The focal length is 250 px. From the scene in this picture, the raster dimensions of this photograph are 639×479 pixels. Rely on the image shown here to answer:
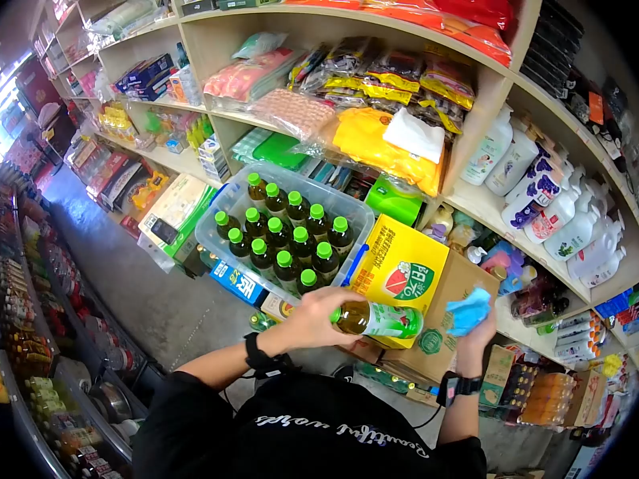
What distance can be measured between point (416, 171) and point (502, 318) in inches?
29.66

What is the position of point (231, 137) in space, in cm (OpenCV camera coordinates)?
(-34.4, -40.9, 87.2)

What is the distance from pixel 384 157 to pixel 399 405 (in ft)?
4.534

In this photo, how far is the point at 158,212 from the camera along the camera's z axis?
89.5cm

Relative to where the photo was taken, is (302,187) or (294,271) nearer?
(294,271)

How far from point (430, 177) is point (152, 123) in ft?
4.822

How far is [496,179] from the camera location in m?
0.555

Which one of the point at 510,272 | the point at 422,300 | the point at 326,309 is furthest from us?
the point at 510,272

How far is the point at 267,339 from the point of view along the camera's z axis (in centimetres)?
35.4

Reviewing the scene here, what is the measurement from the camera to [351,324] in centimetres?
38.7

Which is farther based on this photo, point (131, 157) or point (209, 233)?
point (131, 157)

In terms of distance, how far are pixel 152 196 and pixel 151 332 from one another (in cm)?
96.3

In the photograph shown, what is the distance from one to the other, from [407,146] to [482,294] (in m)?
0.366

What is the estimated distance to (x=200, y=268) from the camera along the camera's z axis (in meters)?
1.053

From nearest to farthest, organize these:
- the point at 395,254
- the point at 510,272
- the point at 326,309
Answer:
the point at 326,309, the point at 395,254, the point at 510,272

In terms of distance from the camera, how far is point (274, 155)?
0.830 meters

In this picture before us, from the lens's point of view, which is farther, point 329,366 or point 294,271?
point 329,366

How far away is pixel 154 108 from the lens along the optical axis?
105.0 centimetres

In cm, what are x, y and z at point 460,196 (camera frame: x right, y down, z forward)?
(38.3, -11.5, 57.6)

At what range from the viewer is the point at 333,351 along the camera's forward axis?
1450 millimetres

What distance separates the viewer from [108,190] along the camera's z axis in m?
1.153

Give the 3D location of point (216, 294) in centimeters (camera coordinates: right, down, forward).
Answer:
(-66.9, 36.1, 147.1)

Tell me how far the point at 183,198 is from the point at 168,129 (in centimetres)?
53.8
